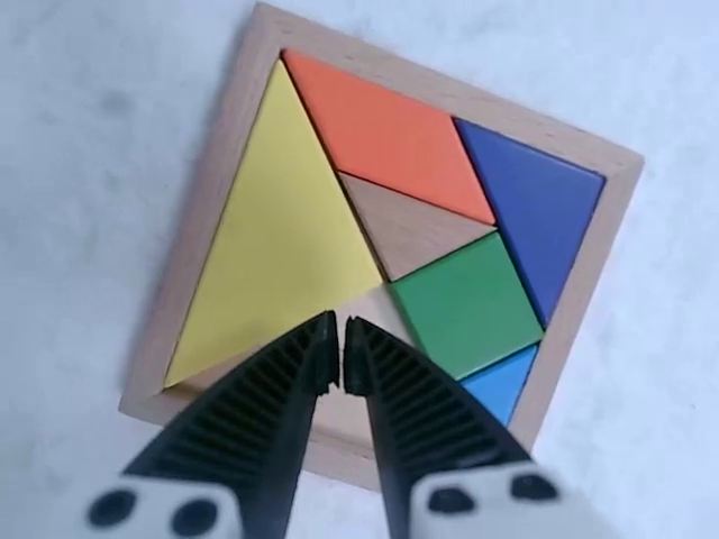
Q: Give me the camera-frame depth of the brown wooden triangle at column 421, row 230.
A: 152 mm
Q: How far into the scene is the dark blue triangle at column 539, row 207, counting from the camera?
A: 154 mm
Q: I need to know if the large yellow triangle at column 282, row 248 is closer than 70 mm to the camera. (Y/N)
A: N
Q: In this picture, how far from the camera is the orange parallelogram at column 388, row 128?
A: 150 mm
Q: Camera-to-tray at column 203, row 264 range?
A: 151 mm
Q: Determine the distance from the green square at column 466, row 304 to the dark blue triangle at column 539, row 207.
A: 37 mm
